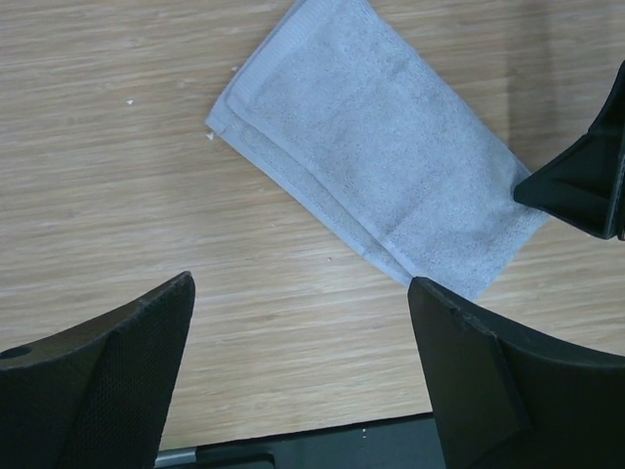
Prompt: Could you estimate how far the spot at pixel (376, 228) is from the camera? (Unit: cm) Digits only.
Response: 29.2

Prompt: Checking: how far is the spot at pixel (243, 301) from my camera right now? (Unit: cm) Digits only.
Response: 31.8

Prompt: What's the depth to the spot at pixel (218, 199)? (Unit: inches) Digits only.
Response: 11.8

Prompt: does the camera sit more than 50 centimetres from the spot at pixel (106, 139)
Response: Nope.

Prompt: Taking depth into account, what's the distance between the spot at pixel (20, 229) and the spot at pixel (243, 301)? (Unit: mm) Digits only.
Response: 184

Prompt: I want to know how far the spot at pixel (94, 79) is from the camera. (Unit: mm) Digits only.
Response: 279

